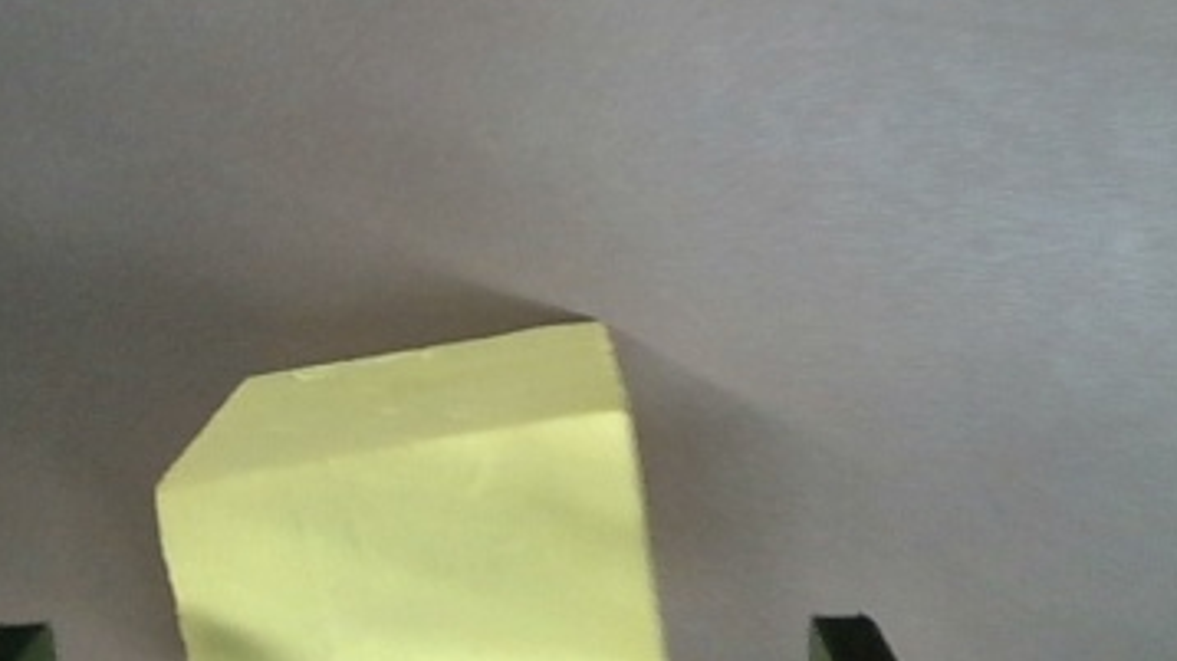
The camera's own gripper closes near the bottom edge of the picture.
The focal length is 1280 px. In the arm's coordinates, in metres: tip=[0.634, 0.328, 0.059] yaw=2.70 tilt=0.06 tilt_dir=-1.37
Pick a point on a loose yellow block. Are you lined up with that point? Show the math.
Loose yellow block: at (432, 600)
Spot straight below the gripper: (437, 633)
Offset right in the picture: about -0.001 m
Offset up in the picture: about 0.004 m
Picture right, in the arm's axes = (cos(yaw), sin(yaw)) = (cos(2.70), sin(2.70)) = (-0.904, 0.427)
Picture up, in the arm's axes = (-sin(yaw), cos(yaw)) = (-0.427, -0.904)
Move = offset right * picture right + offset up * picture up = -0.001 * (-0.904, 0.427) + 0.004 * (-0.427, -0.904) = (-0.001, -0.004) m
Target = tip + move = (0.634, 0.328) + (-0.001, -0.004) = (0.633, 0.324) m
Length of the move = sqrt((-0.001)^2 + (-0.004)^2) = 0.004 m
Lined up (within 0.02 m)? 0.004 < 0.02, so yes
